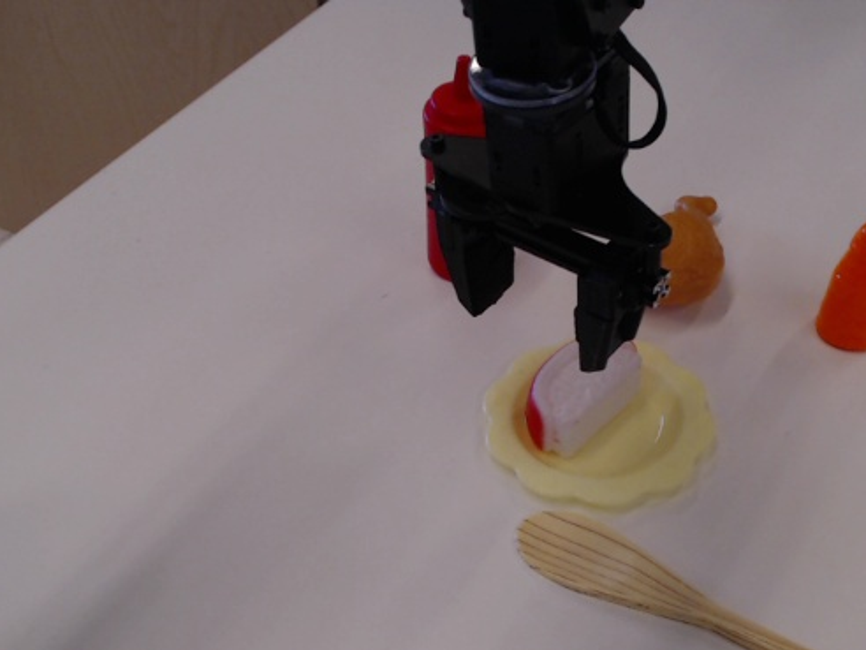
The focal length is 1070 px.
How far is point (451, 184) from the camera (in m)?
0.386
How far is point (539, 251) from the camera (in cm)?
37.9
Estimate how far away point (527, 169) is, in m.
0.345
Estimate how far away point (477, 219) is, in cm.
38.9
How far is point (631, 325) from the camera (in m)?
0.398
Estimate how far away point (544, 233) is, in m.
0.376
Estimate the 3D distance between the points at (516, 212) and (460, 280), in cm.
5.5
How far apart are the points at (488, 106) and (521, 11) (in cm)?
3.1
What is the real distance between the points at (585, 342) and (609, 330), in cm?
1.5
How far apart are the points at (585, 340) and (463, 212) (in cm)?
6.4
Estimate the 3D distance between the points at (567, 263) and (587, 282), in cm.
1.8
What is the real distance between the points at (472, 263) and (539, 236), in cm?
3.7
